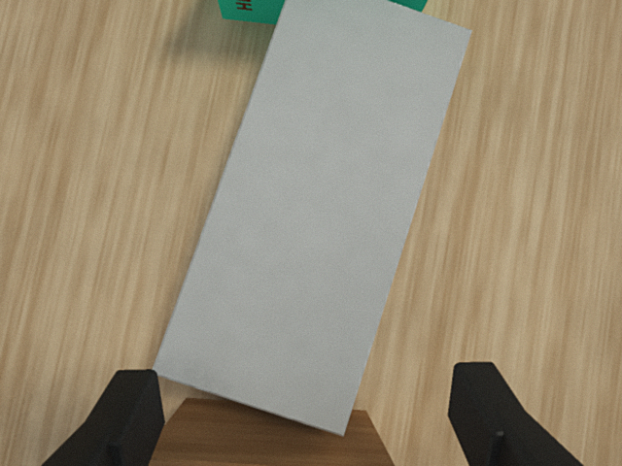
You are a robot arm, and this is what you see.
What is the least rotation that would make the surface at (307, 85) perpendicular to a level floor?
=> Roughly 90 deg
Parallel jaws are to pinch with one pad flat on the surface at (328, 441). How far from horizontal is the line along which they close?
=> Roughly 0 deg
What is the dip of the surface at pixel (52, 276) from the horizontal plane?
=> Roughly 0 deg
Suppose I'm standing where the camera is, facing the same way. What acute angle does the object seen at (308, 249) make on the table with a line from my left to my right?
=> Roughly 71 deg
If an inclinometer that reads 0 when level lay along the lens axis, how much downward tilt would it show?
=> Roughly 85 deg
